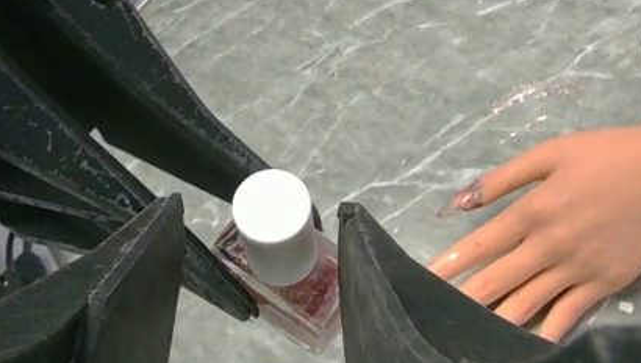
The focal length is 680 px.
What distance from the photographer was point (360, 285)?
0.338 ft

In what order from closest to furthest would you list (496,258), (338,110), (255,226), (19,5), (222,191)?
(255,226) < (19,5) < (222,191) < (496,258) < (338,110)

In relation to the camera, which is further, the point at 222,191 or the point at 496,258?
the point at 496,258

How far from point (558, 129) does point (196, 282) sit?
0.331 metres

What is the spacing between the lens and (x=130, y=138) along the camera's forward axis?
0.180 meters

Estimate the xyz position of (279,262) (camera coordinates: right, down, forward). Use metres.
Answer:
(-0.009, 0.016, 0.141)

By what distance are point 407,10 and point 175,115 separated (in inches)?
15.79

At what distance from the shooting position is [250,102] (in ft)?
1.836

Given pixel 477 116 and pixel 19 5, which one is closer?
pixel 19 5

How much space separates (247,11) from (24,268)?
297 mm

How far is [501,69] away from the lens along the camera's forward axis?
0.473m

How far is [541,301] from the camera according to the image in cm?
38.3

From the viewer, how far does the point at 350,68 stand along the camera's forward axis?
0.529 metres

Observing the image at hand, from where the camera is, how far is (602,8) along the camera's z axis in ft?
1.505

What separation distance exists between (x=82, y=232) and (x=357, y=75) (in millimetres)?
368

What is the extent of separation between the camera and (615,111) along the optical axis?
1.399 ft

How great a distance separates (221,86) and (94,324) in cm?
51.3

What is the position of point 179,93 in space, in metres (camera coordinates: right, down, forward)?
(-0.034, -0.021, 0.161)

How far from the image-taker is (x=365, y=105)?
1.670ft

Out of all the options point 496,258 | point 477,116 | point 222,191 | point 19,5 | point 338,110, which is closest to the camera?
point 19,5

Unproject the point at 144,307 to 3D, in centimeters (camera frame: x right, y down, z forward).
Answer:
(-2.8, 2.0, 10.7)

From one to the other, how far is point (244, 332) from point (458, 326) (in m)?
0.409
